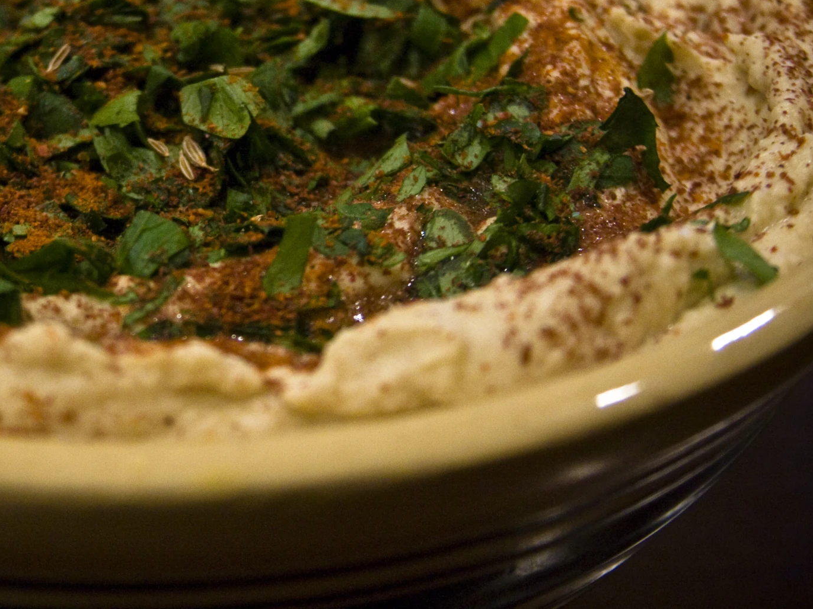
i need the depth for the parsley leaf at 633,133
(Unit: centimetres) Just the number. -> 18.7
Depth estimate for the spot at 461,83, please. (Unit: centimetres) Just the number. -> 20.1
How far does the spot at 123,266 lie from the point of view of this shot? (Unit: centimetres) Just the number. -> 17.6
